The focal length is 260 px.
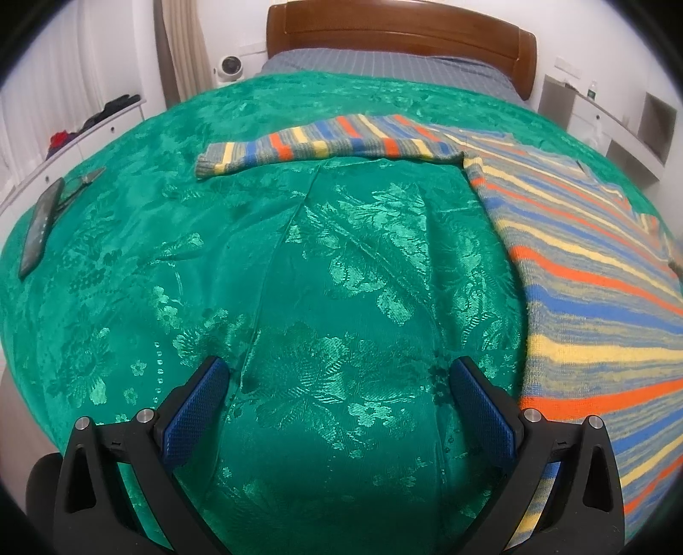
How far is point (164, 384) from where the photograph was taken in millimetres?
83

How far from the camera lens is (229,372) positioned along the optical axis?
0.093 metres

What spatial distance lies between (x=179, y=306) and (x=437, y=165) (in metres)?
0.209

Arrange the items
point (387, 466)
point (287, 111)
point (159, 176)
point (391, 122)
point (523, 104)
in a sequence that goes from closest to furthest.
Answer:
point (387, 466) → point (159, 176) → point (391, 122) → point (287, 111) → point (523, 104)

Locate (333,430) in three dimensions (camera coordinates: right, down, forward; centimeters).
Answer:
(-0.1, 5.1, 7.9)

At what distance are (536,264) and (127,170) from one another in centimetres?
39.3

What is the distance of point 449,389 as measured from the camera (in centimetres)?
9.0

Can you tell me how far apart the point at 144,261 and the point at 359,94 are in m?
0.487

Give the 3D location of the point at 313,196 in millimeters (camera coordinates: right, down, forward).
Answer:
(-15, -52, 154)

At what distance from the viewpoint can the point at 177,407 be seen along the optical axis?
0.064 m

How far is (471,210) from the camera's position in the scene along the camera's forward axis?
15.2 centimetres

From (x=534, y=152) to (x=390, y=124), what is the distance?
22.9 cm

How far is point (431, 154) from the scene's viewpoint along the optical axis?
0.198 metres

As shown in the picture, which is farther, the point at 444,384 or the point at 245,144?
the point at 245,144

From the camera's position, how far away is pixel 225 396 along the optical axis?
0.287 feet

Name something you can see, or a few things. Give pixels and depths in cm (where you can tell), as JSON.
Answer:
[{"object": "green bedspread", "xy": [299, 256], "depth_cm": 12.2}, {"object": "striped sweater", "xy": [598, 265]}]

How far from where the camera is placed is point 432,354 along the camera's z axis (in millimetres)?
96

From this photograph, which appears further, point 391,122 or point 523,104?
point 523,104
